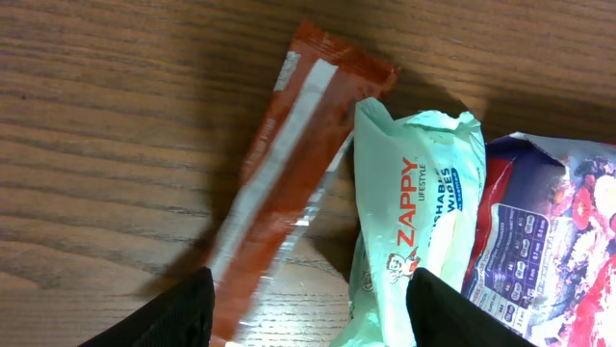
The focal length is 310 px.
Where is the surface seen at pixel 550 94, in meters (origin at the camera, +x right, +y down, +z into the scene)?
(0.133, -0.044, 0.171)

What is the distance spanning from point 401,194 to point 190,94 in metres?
0.102

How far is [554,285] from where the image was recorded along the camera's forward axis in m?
0.119

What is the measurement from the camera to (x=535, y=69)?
0.549 ft

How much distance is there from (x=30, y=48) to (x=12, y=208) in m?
0.069

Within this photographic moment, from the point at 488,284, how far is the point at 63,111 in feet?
0.652

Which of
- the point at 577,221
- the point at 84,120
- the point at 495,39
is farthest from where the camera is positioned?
the point at 495,39

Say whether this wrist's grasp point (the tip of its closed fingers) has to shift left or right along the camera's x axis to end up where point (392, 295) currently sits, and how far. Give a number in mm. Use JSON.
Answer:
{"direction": "right", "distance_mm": 32}

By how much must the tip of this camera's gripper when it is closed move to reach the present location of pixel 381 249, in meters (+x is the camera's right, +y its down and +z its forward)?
(0.028, -0.006, 0.021)

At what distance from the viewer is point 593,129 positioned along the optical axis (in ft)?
0.585

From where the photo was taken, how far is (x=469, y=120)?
145mm

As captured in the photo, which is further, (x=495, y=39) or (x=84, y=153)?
(x=495, y=39)

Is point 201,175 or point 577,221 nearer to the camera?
point 577,221

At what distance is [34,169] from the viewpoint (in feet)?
0.445

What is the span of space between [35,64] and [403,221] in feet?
0.539

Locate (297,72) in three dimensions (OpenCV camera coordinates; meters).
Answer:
(-0.005, -0.044, 0.134)

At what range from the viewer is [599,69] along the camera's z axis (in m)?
0.173

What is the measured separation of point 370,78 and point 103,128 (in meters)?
0.120

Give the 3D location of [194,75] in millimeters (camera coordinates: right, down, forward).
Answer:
(-52, -45, 141)

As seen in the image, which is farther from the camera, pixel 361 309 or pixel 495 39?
pixel 495 39

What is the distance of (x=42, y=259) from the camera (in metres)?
0.141

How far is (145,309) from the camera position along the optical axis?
2.62 inches

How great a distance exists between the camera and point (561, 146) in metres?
0.124

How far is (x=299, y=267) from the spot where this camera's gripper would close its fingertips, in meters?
0.068

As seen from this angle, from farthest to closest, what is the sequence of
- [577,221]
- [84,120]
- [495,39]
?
1. [495,39]
2. [84,120]
3. [577,221]

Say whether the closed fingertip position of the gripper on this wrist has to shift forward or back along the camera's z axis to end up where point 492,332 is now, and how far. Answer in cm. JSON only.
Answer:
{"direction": "back", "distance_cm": 3.7}

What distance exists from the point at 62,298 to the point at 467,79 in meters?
0.226
